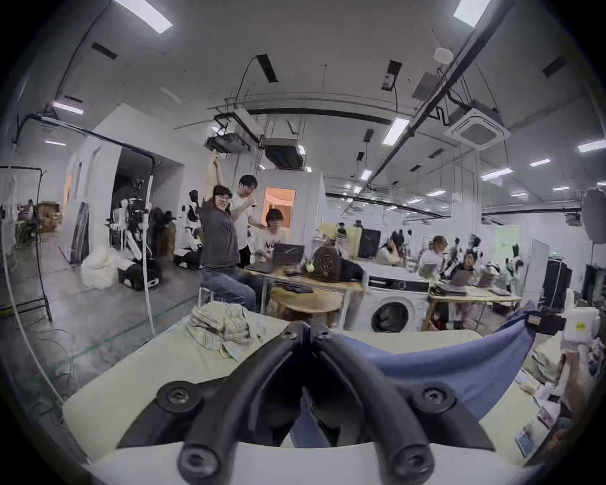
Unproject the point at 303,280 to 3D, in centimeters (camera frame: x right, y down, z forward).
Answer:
(0.1, 29.5, 138.9)

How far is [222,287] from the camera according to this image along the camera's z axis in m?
1.39

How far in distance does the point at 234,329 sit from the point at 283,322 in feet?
1.26

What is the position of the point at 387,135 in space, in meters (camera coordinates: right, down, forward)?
(1.867, -2.394, 3.248)

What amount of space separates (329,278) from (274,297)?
2.040ft

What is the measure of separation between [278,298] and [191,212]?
258.6 centimetres

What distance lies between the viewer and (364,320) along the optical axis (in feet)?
4.47

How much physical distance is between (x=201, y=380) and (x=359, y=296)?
4.183 feet

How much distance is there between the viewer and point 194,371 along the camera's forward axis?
1.513ft

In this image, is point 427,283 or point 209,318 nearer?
point 209,318

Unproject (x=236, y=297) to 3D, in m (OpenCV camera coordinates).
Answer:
(-0.553, 0.445, 1.374)

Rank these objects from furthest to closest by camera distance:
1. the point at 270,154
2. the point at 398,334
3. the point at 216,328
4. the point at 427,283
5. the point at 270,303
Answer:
1. the point at 270,154
2. the point at 270,303
3. the point at 427,283
4. the point at 398,334
5. the point at 216,328

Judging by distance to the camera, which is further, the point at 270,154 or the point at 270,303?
the point at 270,154

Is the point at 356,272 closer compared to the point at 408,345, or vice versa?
the point at 408,345

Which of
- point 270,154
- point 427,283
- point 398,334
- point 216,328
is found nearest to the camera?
point 216,328

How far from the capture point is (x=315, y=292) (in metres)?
1.97

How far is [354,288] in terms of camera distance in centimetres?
136.0

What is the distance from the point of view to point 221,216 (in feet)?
5.01

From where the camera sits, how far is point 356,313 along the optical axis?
1404 millimetres

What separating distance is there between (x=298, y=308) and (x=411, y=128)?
423.6cm

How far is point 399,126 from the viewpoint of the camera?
278.2cm

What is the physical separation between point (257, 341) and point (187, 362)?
1.096ft

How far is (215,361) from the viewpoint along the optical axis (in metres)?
0.55
